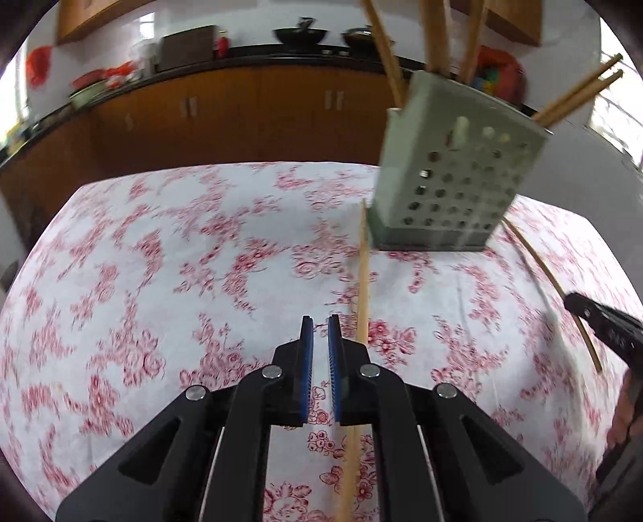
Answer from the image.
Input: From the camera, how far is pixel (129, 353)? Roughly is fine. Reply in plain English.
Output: Approximately 12 cm.
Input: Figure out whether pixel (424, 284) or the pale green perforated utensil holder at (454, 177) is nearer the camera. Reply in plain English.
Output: The pale green perforated utensil holder at (454, 177) is nearer.
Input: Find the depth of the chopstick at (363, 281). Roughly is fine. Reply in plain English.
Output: Somewhere near 17 cm.
